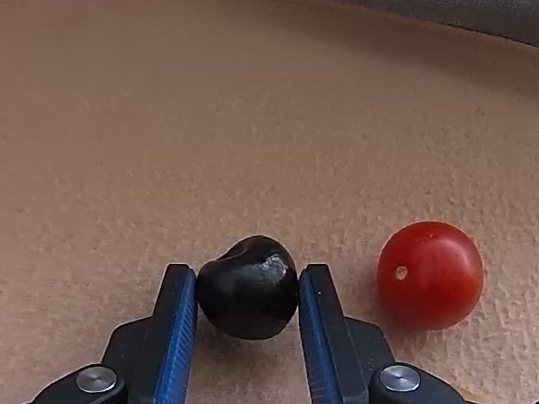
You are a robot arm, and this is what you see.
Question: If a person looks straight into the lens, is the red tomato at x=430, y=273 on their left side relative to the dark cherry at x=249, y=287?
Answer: Yes.

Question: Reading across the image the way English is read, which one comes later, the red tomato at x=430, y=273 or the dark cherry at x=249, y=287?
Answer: The red tomato.

